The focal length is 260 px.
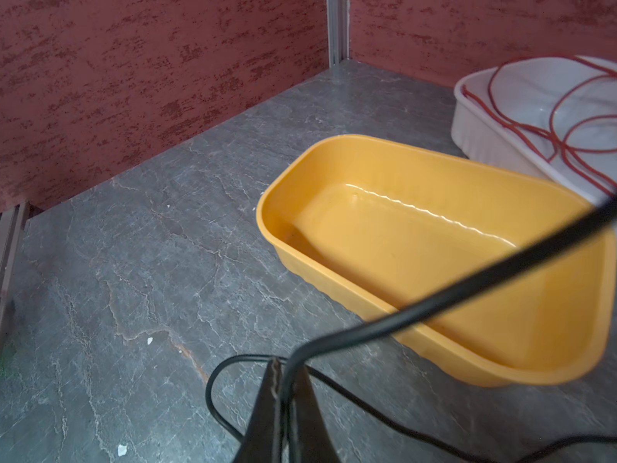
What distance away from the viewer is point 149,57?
0.426 meters

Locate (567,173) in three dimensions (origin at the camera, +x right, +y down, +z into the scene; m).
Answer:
(0.278, -0.060, 0.315)

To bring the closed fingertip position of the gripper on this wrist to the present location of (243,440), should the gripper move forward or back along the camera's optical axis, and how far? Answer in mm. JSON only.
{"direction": "back", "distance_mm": 34}

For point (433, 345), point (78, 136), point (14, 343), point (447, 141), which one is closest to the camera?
point (433, 345)

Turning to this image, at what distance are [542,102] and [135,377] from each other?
54.4 centimetres

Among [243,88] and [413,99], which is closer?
[413,99]

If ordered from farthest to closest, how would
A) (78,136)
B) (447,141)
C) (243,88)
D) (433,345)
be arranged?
1. (243,88)
2. (78,136)
3. (447,141)
4. (433,345)

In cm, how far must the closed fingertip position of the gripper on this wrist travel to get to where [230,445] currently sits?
14.9

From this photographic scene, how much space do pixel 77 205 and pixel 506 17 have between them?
2.309 ft

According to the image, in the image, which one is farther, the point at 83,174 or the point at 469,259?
the point at 83,174

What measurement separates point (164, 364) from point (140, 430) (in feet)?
0.155

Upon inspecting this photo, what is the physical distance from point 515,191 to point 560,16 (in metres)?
0.275

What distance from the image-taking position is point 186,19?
0.431 meters

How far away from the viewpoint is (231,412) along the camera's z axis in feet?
0.675

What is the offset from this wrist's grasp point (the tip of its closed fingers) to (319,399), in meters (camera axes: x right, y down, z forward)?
(0.019, 0.074, 0.113)

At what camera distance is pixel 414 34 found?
498 millimetres

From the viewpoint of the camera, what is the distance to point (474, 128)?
314mm

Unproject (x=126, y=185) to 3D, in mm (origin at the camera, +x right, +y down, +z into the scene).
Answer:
(-314, -75, 413)

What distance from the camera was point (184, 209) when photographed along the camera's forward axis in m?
0.360

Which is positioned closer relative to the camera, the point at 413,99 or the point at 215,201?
the point at 215,201

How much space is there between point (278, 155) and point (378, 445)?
0.350m

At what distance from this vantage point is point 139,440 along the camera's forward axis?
0.198m

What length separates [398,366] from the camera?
0.713 feet

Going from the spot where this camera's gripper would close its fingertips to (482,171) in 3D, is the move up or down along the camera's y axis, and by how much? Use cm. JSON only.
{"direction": "up", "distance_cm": 9.8}

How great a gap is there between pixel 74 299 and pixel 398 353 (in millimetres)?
357

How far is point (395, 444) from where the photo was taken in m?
0.189

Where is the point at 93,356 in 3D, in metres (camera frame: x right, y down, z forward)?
(-0.216, 0.117, 0.241)
